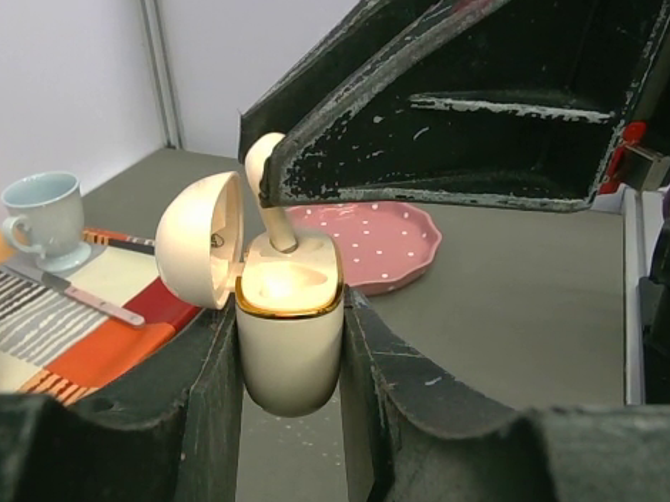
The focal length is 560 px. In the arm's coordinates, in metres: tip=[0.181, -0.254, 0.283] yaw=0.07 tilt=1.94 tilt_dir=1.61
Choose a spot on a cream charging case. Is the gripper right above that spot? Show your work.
Cream charging case: pixel (288, 293)
Spot straight below the gripper: (291, 300)
Offset right in the picture ≈ 0.002 m
Offset up in the picture ≈ -0.028 m
Picture right, in the arm's axes = (cos(yaw), sin(yaw)) = (cos(0.07), sin(0.07)) = (0.998, 0.070)
Picture up, in the arm's axes = (-sin(yaw), cos(yaw)) = (-0.070, 0.998)
Move = offset right × picture right + offset up × picture up = 0.002 × (0.998, 0.070) + (-0.028) × (-0.070, 0.998) = (0.004, -0.028) m
Target = tip + move = (0.181, -0.254) + (0.004, -0.028) = (0.185, -0.282) m
Distance to move = √(0.004² + (-0.028)²) = 0.028 m
Lined up (within 0.02 m)? 0.028 ≥ 0.02, so no
